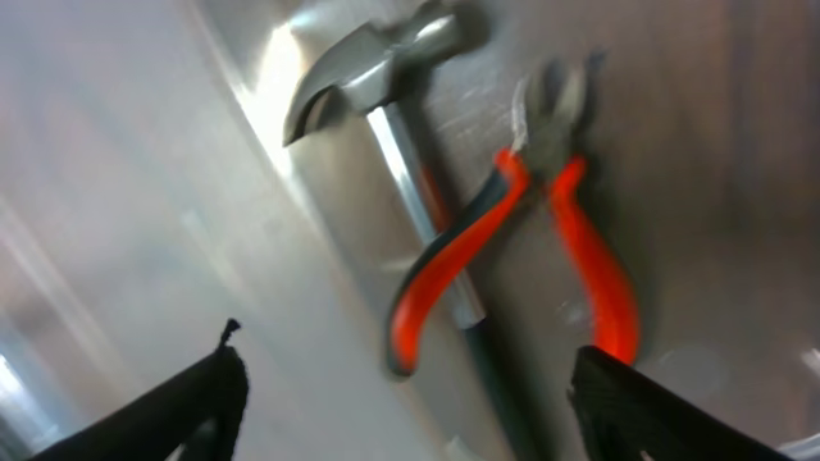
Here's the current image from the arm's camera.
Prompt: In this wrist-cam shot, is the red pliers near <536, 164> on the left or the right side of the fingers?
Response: Right.

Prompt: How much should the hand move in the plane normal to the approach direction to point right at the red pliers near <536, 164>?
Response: Right: 42 mm; up: 34 mm.

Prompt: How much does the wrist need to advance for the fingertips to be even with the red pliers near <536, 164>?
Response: ~60 mm.

